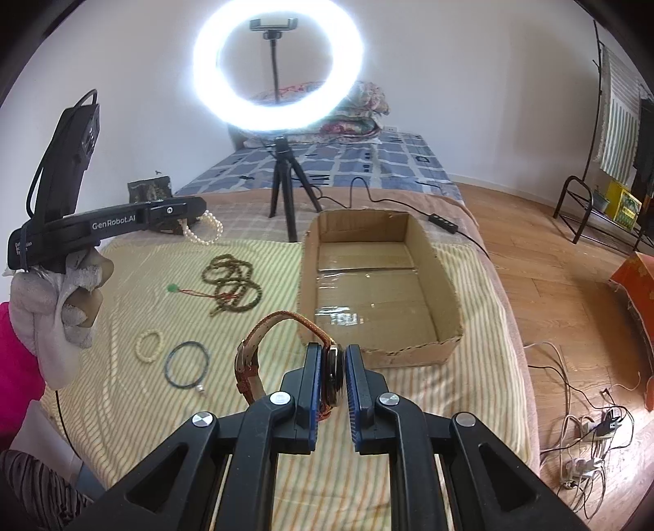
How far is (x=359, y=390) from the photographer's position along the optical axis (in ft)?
0.262

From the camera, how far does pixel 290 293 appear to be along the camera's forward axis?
0.366 metres

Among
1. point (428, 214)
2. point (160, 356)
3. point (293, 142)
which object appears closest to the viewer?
point (160, 356)

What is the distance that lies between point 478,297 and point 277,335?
30.0 centimetres

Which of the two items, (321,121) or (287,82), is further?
(287,82)

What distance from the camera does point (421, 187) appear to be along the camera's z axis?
675 mm

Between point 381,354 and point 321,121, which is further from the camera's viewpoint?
point 321,121

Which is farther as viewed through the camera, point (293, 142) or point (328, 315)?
point (293, 142)

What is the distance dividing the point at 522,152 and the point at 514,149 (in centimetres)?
7.5

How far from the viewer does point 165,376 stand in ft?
0.886

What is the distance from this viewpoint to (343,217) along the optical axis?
41.9cm

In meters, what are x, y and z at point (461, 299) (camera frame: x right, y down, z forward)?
(0.198, 0.023, 0.339)

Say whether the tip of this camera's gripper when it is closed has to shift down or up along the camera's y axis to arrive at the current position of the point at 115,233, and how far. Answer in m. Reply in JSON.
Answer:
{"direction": "up", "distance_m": 0.067}

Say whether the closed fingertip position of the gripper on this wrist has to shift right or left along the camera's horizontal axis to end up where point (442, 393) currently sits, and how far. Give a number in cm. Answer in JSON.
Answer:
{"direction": "right", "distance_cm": 12.9}

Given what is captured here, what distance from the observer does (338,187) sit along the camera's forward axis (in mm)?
636

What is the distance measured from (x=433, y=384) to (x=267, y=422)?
9.80 inches

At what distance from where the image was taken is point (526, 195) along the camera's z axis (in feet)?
4.576

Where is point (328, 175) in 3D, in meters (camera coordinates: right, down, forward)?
(0.001, -0.349, 0.755)

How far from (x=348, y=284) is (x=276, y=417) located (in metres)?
0.306

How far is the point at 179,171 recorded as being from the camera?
2.649 ft

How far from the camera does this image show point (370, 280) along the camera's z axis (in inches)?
14.60

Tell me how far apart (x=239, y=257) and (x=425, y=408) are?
38.1 cm

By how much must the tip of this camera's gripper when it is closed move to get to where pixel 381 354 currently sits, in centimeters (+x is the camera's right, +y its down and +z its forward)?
(4.8, 2.9, 9.4)

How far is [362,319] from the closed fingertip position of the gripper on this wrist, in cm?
19.6

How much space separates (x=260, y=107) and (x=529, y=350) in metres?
0.946

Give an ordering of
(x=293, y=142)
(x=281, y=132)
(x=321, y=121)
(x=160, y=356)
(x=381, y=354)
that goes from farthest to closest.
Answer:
(x=293, y=142) → (x=321, y=121) → (x=281, y=132) → (x=160, y=356) → (x=381, y=354)

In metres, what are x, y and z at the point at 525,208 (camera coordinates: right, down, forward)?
(1.360, -0.525, 1.287)
